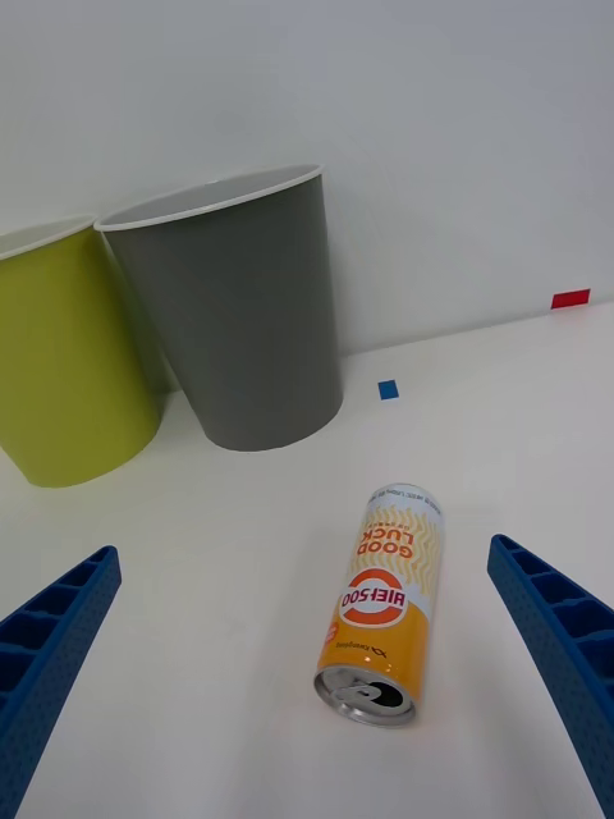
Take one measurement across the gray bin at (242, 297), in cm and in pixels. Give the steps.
Real size ≈ 28.5 cm
Opposite edges: (205, 184), (258, 449)
Apparent size = √((258 − 205)² + (449 − 184)²) = 270 px
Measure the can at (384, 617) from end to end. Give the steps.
Real size ≈ 14.0 cm
Opposite edges: (359, 721), (418, 486)
Apparent size = √((418 − 359)² + (721 − 486)²) = 242 px
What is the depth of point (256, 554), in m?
0.380
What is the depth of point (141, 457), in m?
0.534
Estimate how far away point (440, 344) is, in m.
0.606
